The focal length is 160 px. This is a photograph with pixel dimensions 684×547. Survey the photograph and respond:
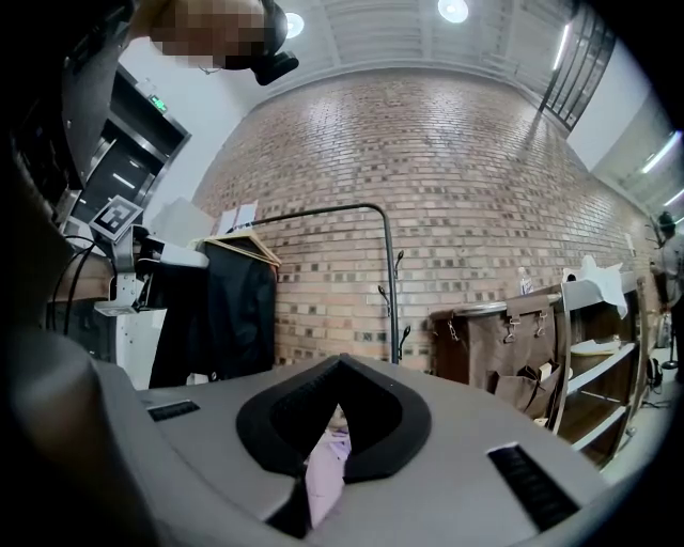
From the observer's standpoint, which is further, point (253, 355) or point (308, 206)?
point (308, 206)

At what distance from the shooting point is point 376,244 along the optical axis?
2.980 feet

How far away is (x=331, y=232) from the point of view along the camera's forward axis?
0.996m

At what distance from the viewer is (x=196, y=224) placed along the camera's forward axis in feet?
3.952

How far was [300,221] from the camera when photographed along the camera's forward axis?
1081mm

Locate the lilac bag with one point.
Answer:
(326, 470)

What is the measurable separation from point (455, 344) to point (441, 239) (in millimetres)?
610

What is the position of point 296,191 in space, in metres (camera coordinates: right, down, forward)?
(-0.360, -0.642, 1.179)

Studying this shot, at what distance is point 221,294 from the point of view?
69.4 centimetres

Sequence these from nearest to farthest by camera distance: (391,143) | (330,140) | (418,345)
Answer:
(418,345), (391,143), (330,140)

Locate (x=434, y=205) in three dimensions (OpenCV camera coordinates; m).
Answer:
(0.582, -0.420, 0.891)

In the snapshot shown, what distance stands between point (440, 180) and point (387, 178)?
0.380 m

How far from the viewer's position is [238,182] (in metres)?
1.479

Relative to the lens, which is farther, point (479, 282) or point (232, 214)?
point (232, 214)

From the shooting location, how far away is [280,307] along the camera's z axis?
0.940 m

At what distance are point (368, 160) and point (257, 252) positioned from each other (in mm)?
1068

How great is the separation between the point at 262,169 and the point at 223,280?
134.9 cm

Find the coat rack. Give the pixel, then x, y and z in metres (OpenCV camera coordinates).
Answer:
(392, 288), at (0.192, 0.063, 0.589)

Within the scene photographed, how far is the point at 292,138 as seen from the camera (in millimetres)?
1495
